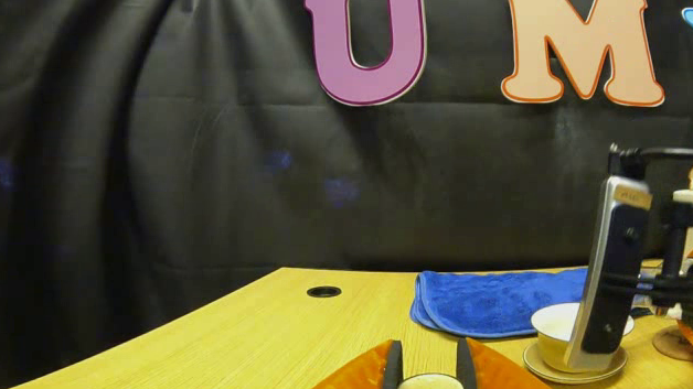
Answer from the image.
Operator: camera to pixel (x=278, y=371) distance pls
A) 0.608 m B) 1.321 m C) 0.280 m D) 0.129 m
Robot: C
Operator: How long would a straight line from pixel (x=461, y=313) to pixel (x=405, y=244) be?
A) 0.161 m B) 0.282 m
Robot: B
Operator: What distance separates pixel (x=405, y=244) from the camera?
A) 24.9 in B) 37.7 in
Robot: A
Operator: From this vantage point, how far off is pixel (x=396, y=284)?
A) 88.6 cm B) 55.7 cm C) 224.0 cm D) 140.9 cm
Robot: B
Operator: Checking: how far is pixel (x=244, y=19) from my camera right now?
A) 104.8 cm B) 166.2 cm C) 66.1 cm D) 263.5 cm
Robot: C
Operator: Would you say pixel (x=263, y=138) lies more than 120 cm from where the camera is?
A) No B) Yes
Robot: A
